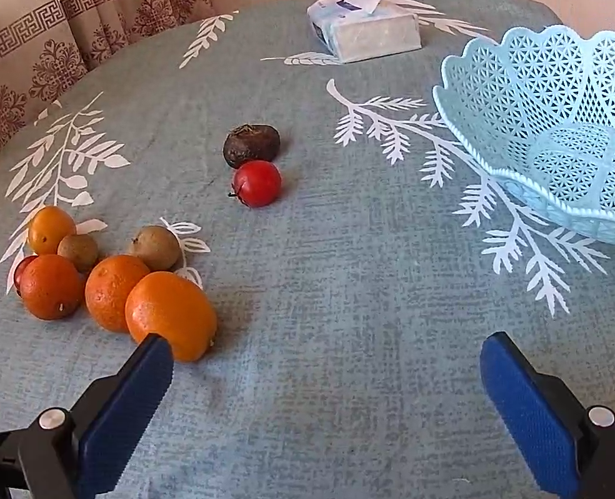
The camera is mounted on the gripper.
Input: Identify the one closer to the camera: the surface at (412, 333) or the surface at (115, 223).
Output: the surface at (412, 333)
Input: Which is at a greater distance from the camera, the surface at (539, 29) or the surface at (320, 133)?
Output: the surface at (539, 29)
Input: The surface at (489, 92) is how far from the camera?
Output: 0.223 m
